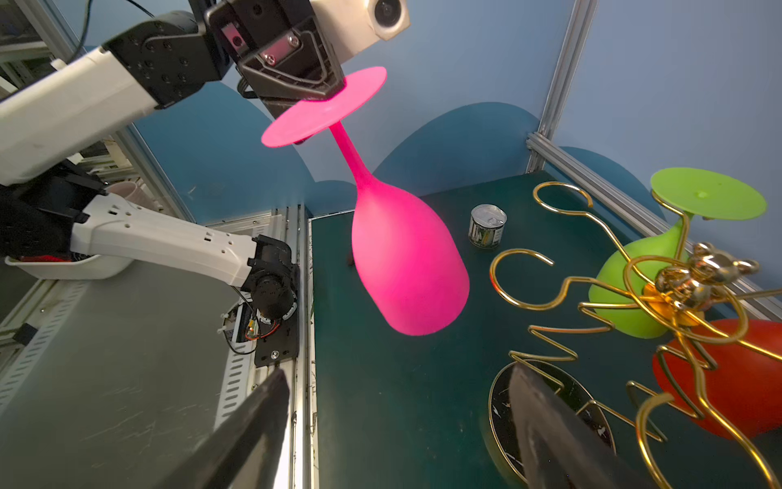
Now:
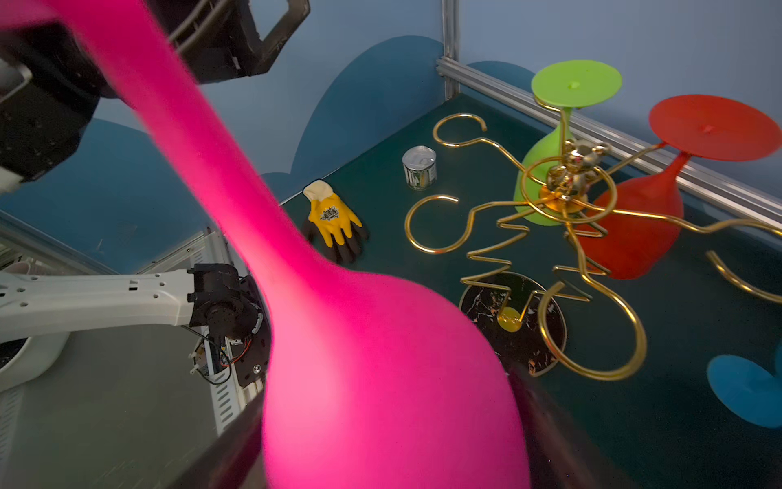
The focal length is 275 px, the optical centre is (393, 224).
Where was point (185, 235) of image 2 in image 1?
[256, 209]
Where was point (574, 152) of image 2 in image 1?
[707, 258]
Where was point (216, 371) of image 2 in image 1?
[239, 340]
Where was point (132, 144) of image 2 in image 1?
[250, 120]
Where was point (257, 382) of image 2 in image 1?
[270, 367]
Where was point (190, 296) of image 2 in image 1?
[250, 260]
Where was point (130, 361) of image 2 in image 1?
[173, 299]
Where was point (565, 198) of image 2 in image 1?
[678, 306]
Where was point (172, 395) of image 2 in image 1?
[194, 345]
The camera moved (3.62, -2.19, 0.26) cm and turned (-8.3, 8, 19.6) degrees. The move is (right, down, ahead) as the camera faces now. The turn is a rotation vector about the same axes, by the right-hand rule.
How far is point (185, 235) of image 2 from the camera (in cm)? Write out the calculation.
Same point in image 1: (256, 209)
Lens distortion: small
With the camera's turn undone = (256, 209) rotated by (8.3, -8, -19.6) degrees = (200, 225)
Parallax in x = 200 - 185 = 15 px
Pixels from centre = 200 - 393 = -193 px
Depth = (focal length * move right - pixels from centre * move ahead) / parallax = (275 * 3.62 - (-193) * 0.26) / 15 = (995.5 - (-50.18)) / 15 = 1045.68 / 15 = 69.7 cm
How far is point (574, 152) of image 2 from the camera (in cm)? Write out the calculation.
Same point in image 1: (707, 258)
Lens distortion: small
With the camera's turn undone = (707, 258) rotated by (8.3, -8, -19.6) degrees = (623, 128)
Parallax in x = 623 - 574 = 49 px
Pixels from centre = 623 - 393 = 230 px
Depth = (focal length * move right - pixels from centre * move ahead) / parallax = (275 * 3.62 - 230 * 0.26) / 49 = (995.5 - 59.8) / 49 = 935.7 / 49 = 19.1 cm
